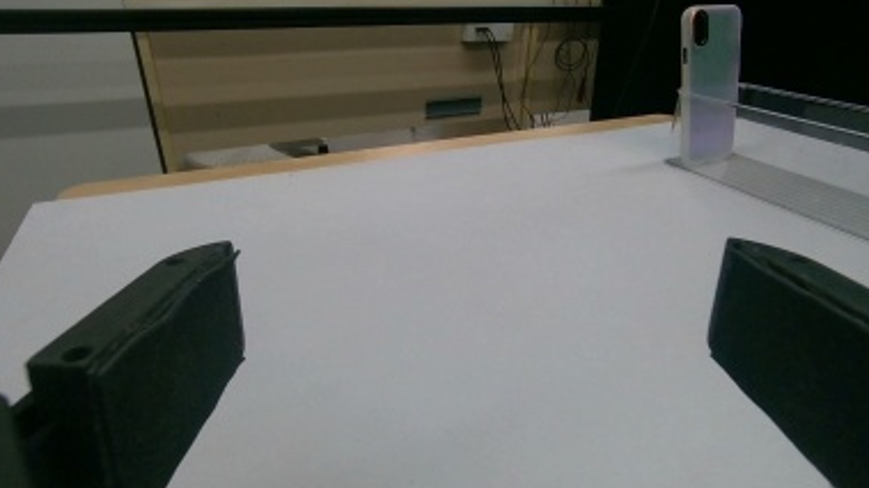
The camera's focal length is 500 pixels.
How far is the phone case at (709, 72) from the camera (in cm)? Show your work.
Actual size ≈ 14.6 cm
Edge pixels: (707, 162), (712, 6)
Size in pixels = √((712 − 707)² + (162 − 6)²) = 156 px
Distance from the camera = focal length × actual size / size in pixels = 500 × 14.6 / 156 = 46.8 cm
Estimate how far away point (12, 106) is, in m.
1.170
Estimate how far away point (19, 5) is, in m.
1.082
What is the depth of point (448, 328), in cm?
26.1
